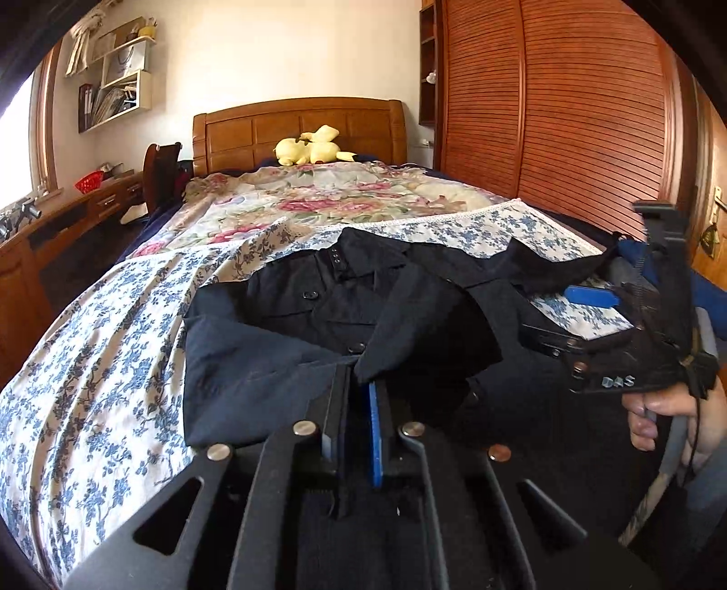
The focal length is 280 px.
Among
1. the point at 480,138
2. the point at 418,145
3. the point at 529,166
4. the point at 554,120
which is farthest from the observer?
the point at 418,145

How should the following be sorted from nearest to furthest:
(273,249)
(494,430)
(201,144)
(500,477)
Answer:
1. (500,477)
2. (494,430)
3. (273,249)
4. (201,144)

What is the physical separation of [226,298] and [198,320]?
51 mm

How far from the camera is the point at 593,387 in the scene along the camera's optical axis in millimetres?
112

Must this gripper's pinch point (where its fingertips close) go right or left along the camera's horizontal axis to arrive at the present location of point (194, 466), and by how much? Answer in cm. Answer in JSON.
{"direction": "left", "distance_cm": 4.5}

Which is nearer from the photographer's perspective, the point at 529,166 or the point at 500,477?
the point at 500,477

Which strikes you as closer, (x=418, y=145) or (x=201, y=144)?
(x=201, y=144)

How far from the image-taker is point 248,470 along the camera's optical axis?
64 millimetres

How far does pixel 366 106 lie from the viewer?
63.03 inches

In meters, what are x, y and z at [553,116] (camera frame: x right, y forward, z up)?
(0.740, 0.699, 0.710)

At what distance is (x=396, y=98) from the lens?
1.656 metres

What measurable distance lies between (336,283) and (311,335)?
122mm

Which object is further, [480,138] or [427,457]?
[480,138]

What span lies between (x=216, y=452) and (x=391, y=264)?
0.454 meters

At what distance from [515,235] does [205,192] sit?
4.616ft

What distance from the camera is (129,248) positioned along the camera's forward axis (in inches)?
27.23

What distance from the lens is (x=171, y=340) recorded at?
0.327 metres

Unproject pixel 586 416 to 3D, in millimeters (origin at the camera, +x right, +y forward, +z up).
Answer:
(230, 197, -118)

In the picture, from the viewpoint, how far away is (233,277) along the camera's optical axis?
490mm

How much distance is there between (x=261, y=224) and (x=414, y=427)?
31.78 inches

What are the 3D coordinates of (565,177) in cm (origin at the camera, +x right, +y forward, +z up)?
(76.1, 75.4, 46.0)

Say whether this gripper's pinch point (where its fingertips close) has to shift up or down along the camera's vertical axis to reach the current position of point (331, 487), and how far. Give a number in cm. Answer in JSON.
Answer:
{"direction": "down", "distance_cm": 1.8}

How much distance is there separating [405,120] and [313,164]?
837 millimetres

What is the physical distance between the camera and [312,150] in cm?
147.7

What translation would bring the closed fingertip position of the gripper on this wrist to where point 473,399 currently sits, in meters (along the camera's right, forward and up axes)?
(0.111, 0.117, -0.062)

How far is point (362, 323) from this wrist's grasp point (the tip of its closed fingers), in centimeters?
24.2

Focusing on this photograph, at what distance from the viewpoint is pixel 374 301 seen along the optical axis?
411mm
